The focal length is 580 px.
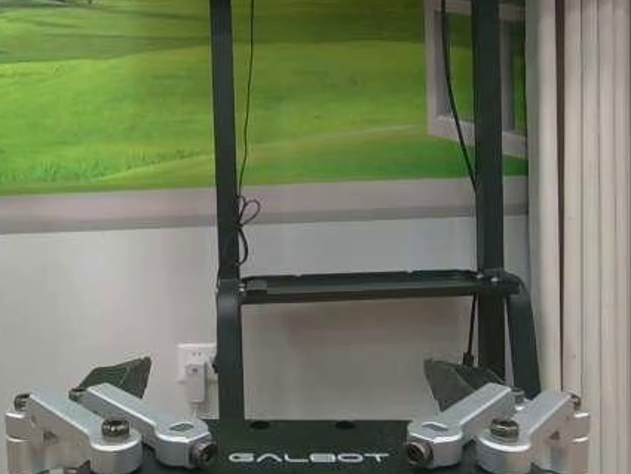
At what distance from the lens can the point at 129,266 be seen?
4.095 feet

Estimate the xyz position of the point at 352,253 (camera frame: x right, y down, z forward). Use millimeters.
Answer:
(78, 36, 1283)

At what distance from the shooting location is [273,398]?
50.72 inches

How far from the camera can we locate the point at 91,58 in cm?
121.8

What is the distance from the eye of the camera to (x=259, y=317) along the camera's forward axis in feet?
4.188

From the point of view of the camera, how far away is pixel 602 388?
1176mm

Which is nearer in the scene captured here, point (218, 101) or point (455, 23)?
point (218, 101)

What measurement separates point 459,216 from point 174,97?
670mm

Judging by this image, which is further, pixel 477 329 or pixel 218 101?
pixel 477 329

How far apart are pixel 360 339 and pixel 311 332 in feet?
0.357

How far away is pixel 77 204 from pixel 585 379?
1.099 m

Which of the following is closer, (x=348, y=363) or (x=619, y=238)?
(x=619, y=238)

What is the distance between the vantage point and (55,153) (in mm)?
1223

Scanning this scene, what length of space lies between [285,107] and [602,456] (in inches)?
37.12

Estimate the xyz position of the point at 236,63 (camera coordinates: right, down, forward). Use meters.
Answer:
(-0.171, -0.374, 1.237)

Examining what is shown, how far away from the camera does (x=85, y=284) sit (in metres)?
1.243

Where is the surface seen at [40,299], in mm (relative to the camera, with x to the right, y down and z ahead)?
(-611, 139, 1238)

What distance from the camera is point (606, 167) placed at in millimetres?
1161

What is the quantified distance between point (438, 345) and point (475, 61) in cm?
60.0

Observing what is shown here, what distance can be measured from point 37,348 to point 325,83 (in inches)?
34.00

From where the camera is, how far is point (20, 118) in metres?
1.213
